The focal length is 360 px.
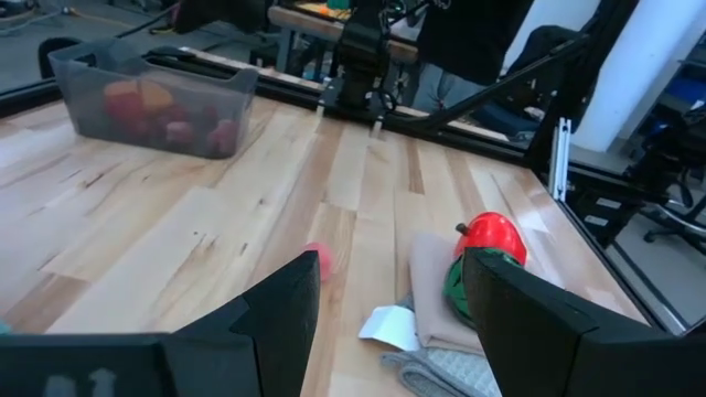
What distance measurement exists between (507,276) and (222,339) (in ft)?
0.207

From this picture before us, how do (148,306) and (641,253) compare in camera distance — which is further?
(641,253)

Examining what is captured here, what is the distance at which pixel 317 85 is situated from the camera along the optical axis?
0.756 m

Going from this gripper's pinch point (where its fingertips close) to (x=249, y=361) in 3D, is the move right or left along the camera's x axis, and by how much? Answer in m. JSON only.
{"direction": "left", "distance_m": 0.027}

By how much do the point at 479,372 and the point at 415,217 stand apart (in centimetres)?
21.4

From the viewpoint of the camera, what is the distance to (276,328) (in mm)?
67

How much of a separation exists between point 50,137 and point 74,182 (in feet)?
0.319

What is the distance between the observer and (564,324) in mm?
62

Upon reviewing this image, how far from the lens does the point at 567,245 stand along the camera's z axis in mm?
471

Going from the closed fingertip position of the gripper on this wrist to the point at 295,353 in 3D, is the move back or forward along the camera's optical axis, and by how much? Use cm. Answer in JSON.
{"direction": "back", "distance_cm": 3.0}

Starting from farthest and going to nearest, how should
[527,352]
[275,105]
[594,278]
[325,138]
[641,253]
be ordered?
[641,253]
[275,105]
[325,138]
[594,278]
[527,352]

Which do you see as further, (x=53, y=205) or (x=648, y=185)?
(x=648, y=185)

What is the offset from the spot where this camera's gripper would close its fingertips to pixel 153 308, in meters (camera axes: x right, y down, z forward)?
(-0.150, 0.054, 0.134)

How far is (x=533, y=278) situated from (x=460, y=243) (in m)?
0.241

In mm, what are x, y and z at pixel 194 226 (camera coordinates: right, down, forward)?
(-147, 22, 322)

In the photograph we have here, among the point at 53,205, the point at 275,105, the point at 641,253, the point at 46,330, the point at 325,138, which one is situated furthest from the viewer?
the point at 641,253

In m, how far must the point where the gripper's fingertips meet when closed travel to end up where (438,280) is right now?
0.199

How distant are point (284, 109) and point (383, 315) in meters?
0.456

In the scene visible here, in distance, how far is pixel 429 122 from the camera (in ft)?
2.204

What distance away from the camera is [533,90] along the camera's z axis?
2.493 meters

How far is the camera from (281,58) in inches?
75.13

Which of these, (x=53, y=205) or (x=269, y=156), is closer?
(x=53, y=205)

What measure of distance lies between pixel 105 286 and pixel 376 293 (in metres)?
0.204

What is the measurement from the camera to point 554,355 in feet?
0.212

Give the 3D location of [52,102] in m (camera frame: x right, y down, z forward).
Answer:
(-0.383, -0.126, 0.444)

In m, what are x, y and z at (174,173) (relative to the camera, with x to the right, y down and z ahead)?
(-0.197, -0.030, 0.385)

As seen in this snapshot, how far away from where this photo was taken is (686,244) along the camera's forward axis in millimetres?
2824
